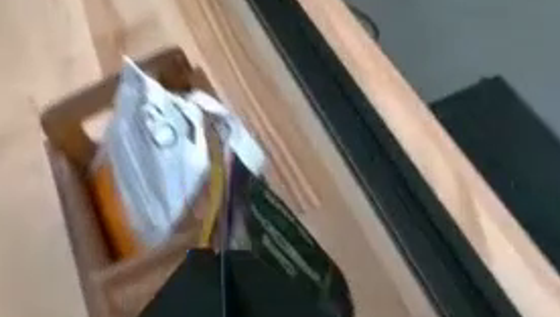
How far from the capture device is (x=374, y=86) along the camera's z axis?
1.056 ft

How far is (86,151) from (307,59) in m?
0.12

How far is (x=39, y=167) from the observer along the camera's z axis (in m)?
0.34

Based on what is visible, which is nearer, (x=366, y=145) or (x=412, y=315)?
(x=412, y=315)

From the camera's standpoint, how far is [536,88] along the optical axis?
1401 millimetres

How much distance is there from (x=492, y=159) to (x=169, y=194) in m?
0.52

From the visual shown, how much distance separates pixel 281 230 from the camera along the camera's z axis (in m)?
0.21

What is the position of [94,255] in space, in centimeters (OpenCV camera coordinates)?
(-7.1, 3.7, 24.5)

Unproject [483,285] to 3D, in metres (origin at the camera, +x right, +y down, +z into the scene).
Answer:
(0.068, 0.043, 0.238)

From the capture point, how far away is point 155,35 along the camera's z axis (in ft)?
1.29

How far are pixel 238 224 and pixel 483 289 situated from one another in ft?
0.28

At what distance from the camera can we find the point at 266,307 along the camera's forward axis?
0.08 m

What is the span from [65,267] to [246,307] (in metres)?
0.24

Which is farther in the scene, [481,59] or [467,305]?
[481,59]

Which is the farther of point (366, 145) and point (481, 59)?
point (481, 59)

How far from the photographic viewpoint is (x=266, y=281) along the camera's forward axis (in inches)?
3.60

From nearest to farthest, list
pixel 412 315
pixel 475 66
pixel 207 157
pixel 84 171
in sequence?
pixel 207 157, pixel 412 315, pixel 84 171, pixel 475 66

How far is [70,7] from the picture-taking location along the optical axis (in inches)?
17.00

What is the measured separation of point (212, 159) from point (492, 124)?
0.55 m

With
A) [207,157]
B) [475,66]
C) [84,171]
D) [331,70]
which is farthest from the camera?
[475,66]

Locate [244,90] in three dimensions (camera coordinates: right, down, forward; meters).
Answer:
(-0.020, -0.036, 0.349)

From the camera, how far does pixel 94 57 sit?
1.289ft

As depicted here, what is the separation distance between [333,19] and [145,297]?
19.0 cm
